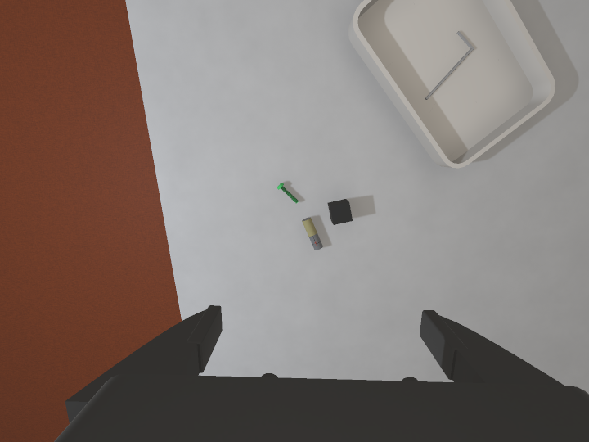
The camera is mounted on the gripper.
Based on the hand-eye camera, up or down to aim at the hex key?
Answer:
up
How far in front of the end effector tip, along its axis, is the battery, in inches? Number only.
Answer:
11.4
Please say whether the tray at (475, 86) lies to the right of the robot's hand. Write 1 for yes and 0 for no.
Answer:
1
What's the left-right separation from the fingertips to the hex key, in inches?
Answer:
7.6 to the right
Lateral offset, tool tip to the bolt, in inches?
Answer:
1.1 to the left
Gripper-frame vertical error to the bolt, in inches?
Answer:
0.9 up
